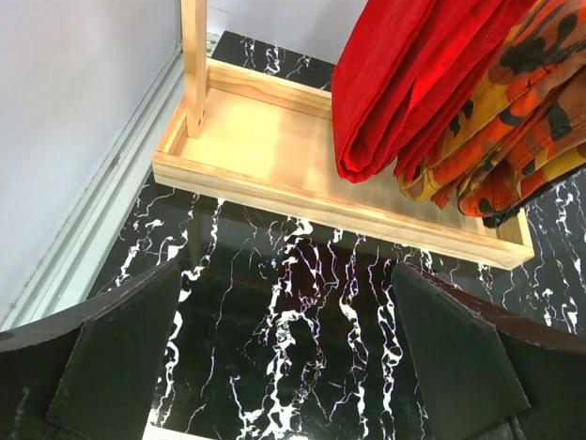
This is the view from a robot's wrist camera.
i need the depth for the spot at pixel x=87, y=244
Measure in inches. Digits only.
18.4
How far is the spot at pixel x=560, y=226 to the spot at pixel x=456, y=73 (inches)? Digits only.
19.6
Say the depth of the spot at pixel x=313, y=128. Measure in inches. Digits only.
25.4
